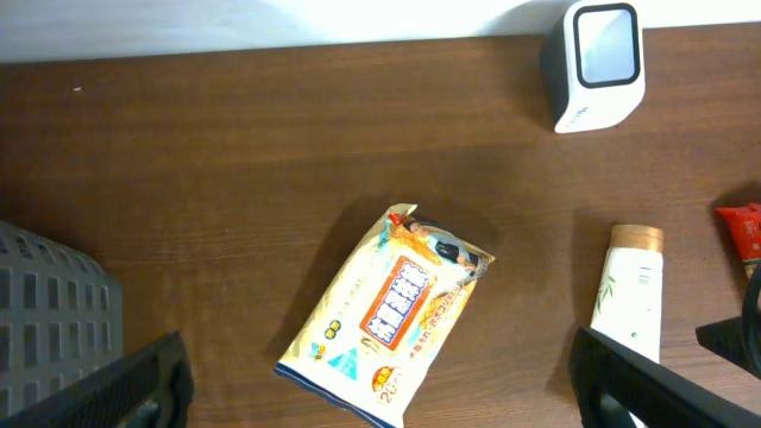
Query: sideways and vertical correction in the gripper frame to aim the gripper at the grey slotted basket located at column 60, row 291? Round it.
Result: left 0.26 m and down 0.12 m
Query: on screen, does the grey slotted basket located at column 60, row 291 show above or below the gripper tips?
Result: above
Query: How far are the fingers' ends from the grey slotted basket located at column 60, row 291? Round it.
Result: 0.33 m
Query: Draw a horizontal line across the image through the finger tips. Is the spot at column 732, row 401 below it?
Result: yes
